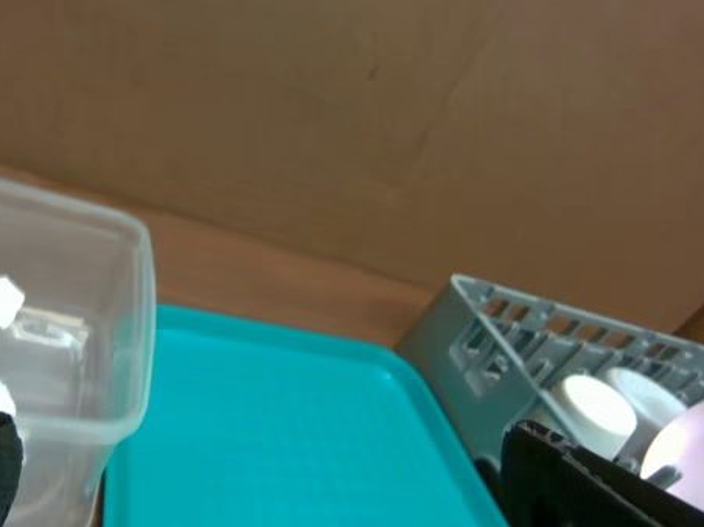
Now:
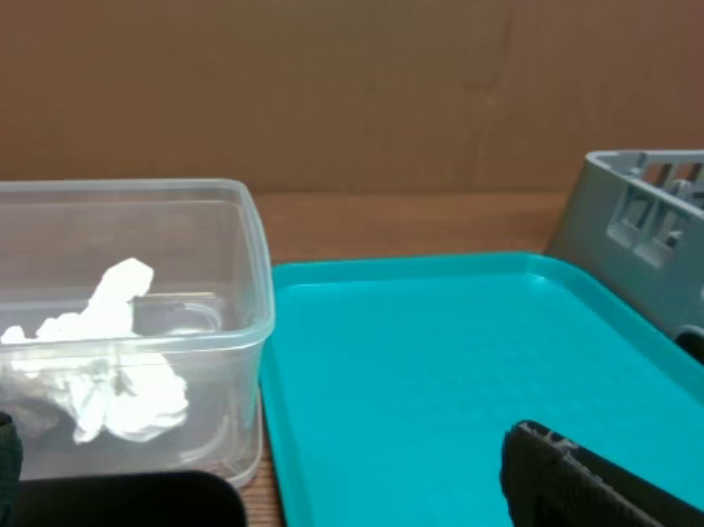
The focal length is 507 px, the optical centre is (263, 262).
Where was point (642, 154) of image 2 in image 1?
[491, 287]
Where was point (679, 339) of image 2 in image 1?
[477, 464]
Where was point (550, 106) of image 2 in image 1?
[435, 215]
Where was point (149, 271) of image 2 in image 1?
[20, 297]
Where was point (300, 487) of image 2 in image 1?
out of view
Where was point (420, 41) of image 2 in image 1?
[348, 122]
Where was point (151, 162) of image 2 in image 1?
[50, 143]
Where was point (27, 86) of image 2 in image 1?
out of view
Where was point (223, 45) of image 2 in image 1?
[163, 57]
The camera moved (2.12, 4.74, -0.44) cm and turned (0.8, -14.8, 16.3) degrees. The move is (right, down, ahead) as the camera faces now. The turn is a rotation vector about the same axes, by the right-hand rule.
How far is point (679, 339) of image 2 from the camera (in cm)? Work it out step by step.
Same point in image 1: (477, 464)
Lens distortion: small
Corrected for the turn = (477, 464) rotated by (-0.8, 14.8, -16.3) degrees = (718, 408)
Disparity in y = 408 - 339 = 69 px
Pixels from centre = 408 - 262 = 146 px
Depth = (focal length * move down - pixels from centre * move ahead) / disparity = (507 * 4.74 - 146 * (-0.44)) / 69 = (2403.18 - (-64.24)) / 69 = 2467.42 / 69 = 35.8 cm
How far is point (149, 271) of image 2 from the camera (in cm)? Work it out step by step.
Same point in image 1: (20, 297)
Lens distortion: small
Corrected for the turn = (20, 297) rotated by (-0.8, 14.8, -16.3) degrees = (183, 345)
Disparity in y = 345 - 271 = 74 px
Pixels from centre = 345 - 262 = 83 px
Depth = (focal length * move down - pixels from centre * move ahead) / disparity = (507 * 4.74 - 83 * (-0.44)) / 74 = (2403.18 - (-36.52)) / 74 = 2439.7 / 74 = 33.0 cm
